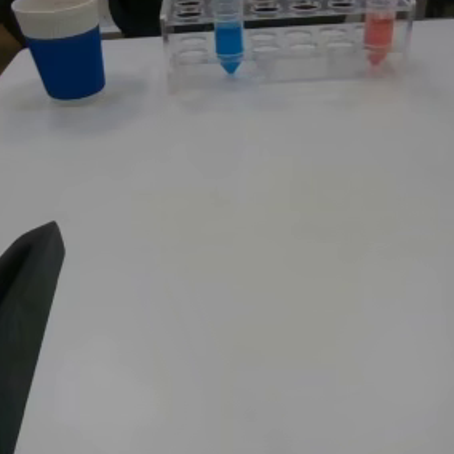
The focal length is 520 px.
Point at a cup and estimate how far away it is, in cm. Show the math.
Pixel: (58, 13)
Opposite edges: (30, 47), (100, 40)
Apparent size = √((100 - 30)² + (47 - 40)²) = 70 px
True size ≈ 6.3 cm
Depth = focal length × true size / apparent size = 520 × 6.3 / 70 = 46.8 cm
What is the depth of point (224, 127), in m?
0.46
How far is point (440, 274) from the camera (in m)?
0.31
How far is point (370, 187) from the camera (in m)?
0.38
